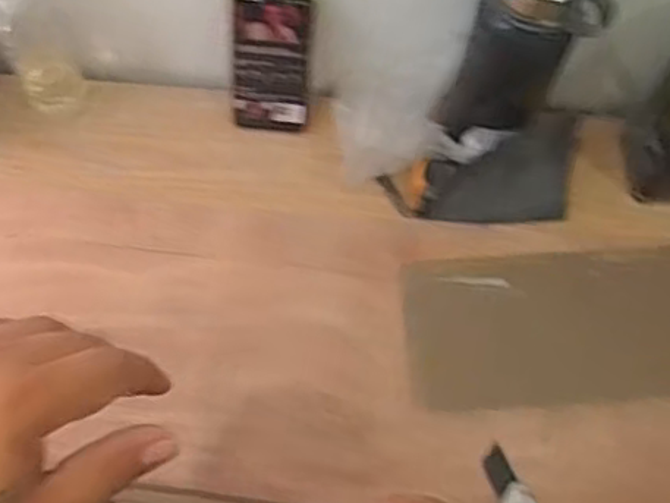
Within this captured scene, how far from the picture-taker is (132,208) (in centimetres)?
82.4

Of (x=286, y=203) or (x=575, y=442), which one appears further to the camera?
(x=286, y=203)

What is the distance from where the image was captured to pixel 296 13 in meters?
0.75

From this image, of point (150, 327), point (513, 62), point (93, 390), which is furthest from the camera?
point (150, 327)

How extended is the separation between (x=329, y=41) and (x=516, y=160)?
0.715 ft

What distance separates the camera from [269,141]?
33.30 inches

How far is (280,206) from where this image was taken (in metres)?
0.81

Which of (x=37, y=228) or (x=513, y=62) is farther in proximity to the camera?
(x=37, y=228)

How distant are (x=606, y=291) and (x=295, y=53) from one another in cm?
36.1

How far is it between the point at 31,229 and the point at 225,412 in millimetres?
275

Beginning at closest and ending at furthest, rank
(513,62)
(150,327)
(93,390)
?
(93,390)
(513,62)
(150,327)

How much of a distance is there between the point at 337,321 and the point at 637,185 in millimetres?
333

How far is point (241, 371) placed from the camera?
0.76m

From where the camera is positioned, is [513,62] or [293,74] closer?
[513,62]

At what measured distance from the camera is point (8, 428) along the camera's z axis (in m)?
0.29

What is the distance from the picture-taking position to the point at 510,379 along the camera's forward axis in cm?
75.9

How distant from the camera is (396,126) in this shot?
2.634 ft

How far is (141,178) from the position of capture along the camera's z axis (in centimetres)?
83.6

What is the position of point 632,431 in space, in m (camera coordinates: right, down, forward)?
(0.254, 0.155, 0.741)

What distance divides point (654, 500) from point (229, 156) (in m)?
0.50

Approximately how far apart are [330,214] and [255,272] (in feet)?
0.30

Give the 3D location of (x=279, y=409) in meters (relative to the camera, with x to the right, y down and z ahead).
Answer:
(-0.051, 0.143, 0.752)

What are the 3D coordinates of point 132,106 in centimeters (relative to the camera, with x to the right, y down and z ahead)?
(-21.4, -15.4, 85.9)
